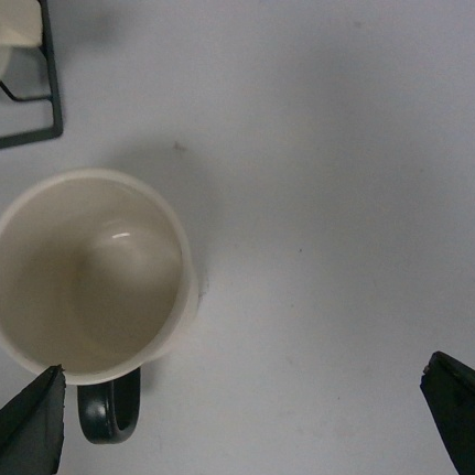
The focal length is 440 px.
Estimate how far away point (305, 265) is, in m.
0.268
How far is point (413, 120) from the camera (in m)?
0.277
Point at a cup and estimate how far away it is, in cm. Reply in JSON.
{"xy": [90, 289], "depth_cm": 27.6}
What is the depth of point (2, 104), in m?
0.301
